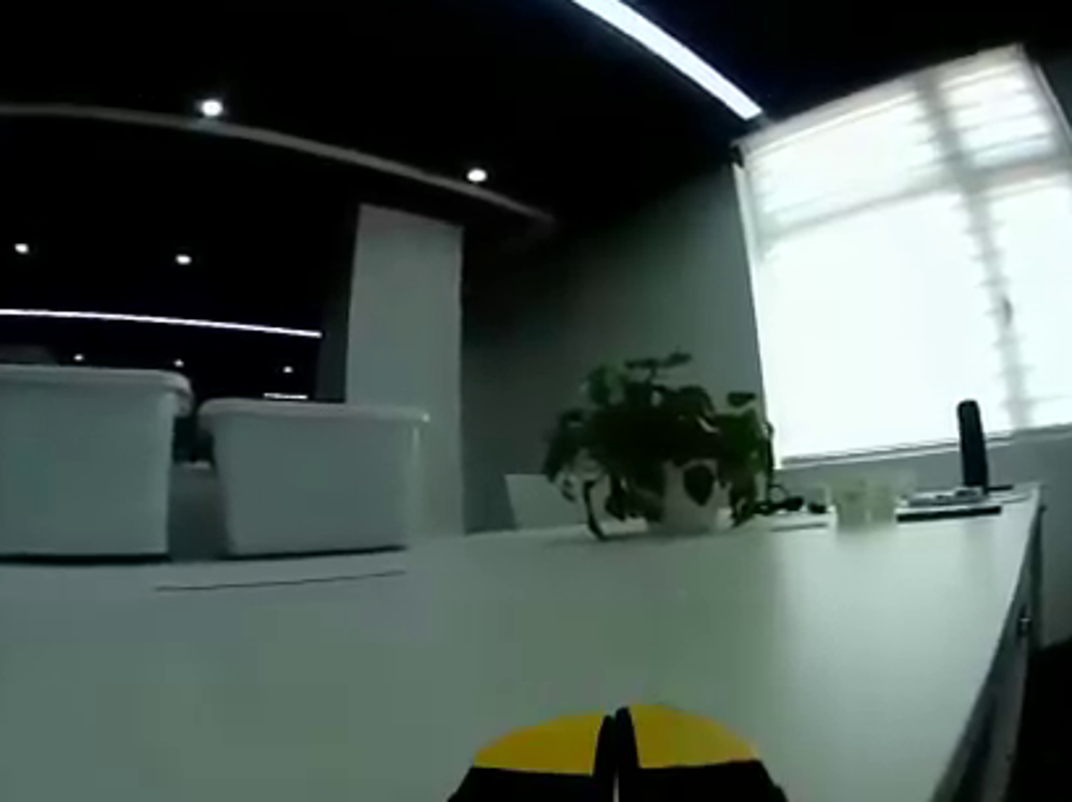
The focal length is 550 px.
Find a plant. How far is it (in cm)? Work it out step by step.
Pixel: (638, 425)
Edges: (549, 452), (771, 431)
Size in the image = sqrt((771 - 549)^2 + (452 - 431)^2) = 223 px
Actual size: about 39.1 cm
Distance = focal length * actual size / size in the image = 550 * 39.1 / 223 = 96.4 cm
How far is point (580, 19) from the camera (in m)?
2.234
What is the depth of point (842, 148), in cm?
228.0
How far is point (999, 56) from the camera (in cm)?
161.2
